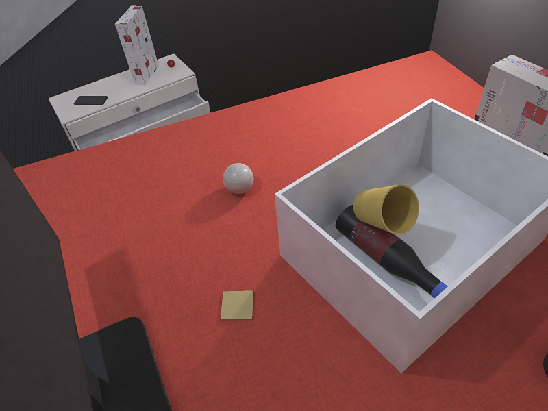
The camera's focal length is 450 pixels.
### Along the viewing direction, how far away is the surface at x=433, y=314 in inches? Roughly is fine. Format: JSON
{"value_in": 24}

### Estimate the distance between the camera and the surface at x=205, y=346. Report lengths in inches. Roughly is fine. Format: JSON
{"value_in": 29}

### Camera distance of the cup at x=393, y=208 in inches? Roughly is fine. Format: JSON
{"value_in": 32}

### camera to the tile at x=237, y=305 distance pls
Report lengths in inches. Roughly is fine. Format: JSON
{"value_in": 31}

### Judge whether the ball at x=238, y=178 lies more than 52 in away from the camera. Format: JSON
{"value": false}

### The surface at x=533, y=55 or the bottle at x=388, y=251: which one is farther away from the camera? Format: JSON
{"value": "surface at x=533, y=55"}

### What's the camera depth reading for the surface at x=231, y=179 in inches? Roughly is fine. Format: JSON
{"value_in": 37}

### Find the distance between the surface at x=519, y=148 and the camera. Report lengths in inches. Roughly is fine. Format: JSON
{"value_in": 31}

